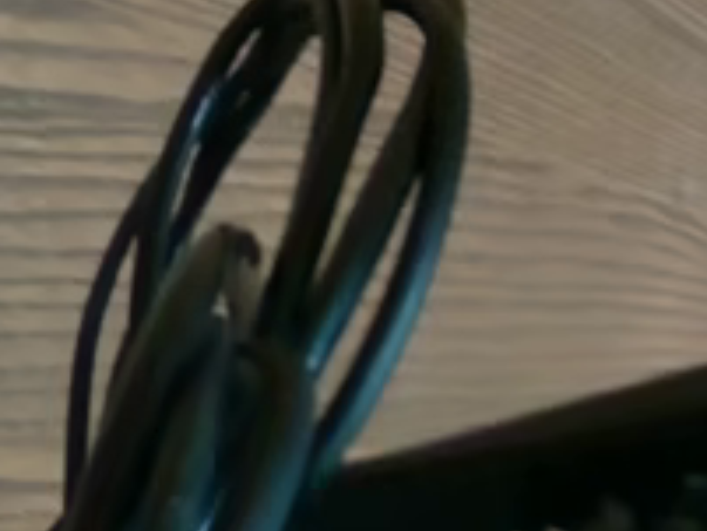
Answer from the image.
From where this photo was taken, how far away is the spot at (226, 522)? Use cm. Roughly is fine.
~9 centimeters
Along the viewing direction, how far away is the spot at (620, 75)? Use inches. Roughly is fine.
~23 inches
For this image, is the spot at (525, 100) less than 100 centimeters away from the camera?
Yes
